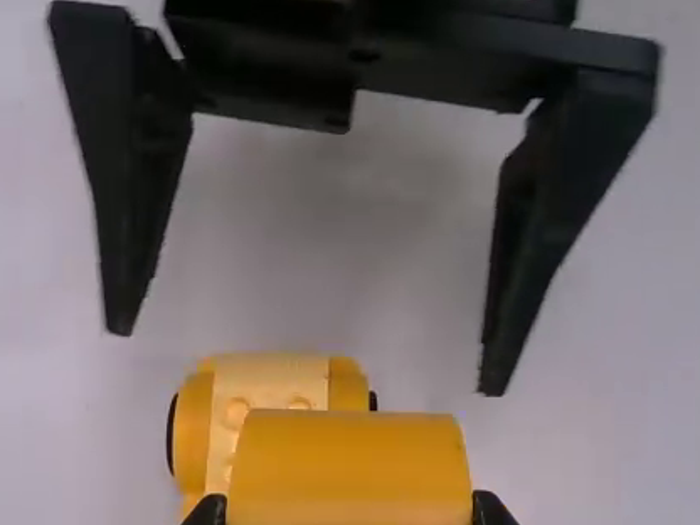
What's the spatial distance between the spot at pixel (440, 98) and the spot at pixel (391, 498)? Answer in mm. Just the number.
119
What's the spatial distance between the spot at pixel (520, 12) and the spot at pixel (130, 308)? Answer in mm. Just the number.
116
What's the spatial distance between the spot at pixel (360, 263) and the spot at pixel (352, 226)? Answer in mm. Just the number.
16
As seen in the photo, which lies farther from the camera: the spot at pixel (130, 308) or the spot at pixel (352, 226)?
spot at pixel (352, 226)
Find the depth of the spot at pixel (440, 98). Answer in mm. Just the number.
176
